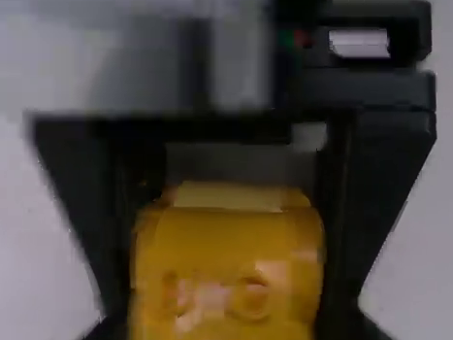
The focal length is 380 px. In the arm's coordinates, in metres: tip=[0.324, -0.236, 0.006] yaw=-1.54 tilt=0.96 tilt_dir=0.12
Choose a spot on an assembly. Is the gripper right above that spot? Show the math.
Assembly: pixel (224, 297)
Spot straight below the gripper: (234, 311)
Offset right in the image ≈ 0.000 m
Offset up in the image ≈ 0.000 m
Image right, in the arm's axes = (cos(yaw), sin(yaw)) = (cos(-1.54), sin(-1.54)) = (0.031, -1.000)
Image up, in the arm's axes = (-sin(yaw), cos(yaw)) = (1.000, 0.031)
Move = offset right × image right + offset up × image up = 0.000 × (0.031, -1.000) + 0.000 × (1.000, 0.031) = (0.000, 0.000) m
New position = tip + move = (0.324, -0.236) + (0.000, 0.000) = (0.324, -0.236) m
Length of the move = √(0.000² + 0.000²) = 0.000 m
Lined up (within 0.02 m)? 0.000 < 0.02, so yes
